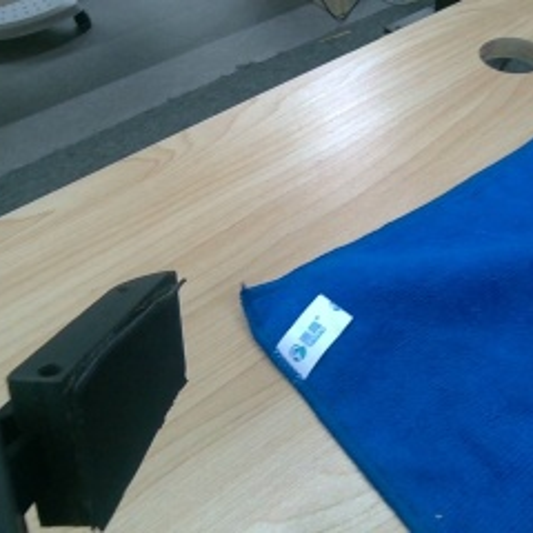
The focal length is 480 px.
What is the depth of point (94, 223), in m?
0.284
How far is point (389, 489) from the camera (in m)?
0.190
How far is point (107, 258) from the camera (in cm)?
26.8
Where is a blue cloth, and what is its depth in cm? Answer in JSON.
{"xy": [491, 449], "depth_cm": 19.7}
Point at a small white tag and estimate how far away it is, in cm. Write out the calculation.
Position in the image: (316, 329)
Endpoints: (290, 362), (334, 307)
Size in pixels = √((334 − 290)² + (362 − 307)²) = 70 px
Actual size ≈ 3.3 cm
Distance = focal length × actual size / size in pixels = 480 × 3.3 / 70 = 22.6 cm
